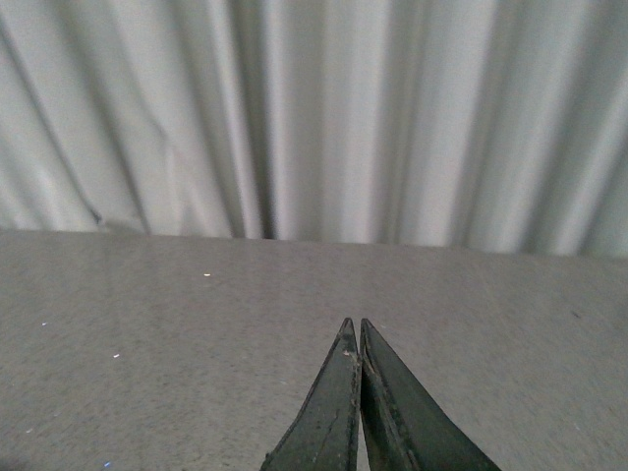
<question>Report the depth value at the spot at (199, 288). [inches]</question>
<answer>approx. 22 inches</answer>
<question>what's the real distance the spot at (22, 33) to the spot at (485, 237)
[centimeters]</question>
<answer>approx. 75 centimeters</answer>
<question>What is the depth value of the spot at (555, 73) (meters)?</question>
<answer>approx. 0.52 meters</answer>
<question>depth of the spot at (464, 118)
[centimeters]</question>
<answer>approx. 56 centimeters</answer>
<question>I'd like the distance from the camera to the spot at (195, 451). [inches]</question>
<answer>approx. 14 inches</answer>
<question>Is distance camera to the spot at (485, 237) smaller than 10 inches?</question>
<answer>no</answer>
